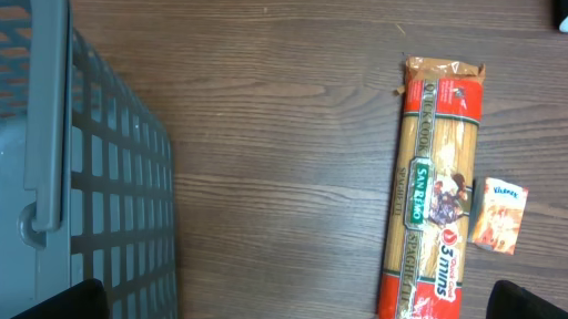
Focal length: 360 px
how far from the grey basket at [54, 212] are the gripper tips right now
I need it in inches. A rough figure will do.
5
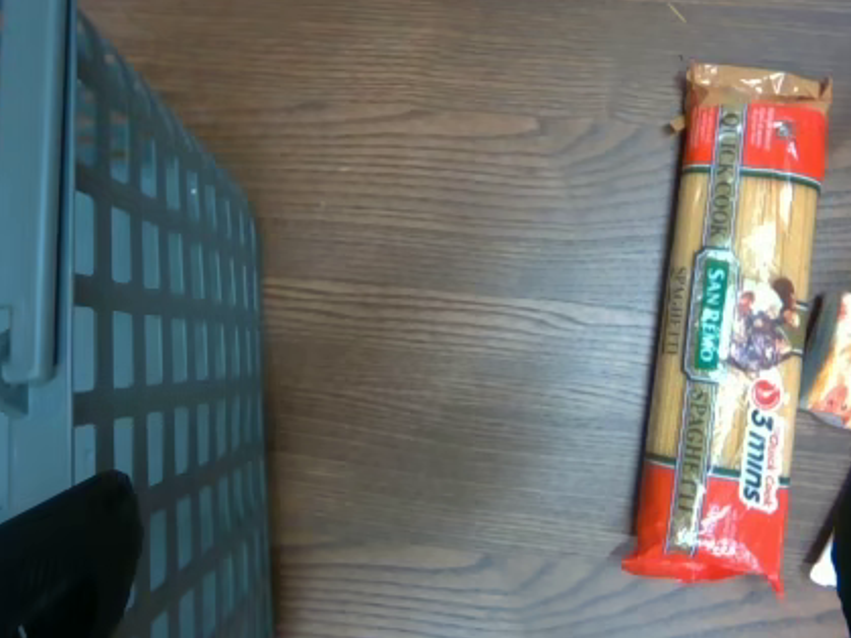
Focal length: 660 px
how far from the grey basket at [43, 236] are the gripper tips right now
I need it in inches. A rough figure will do.
5
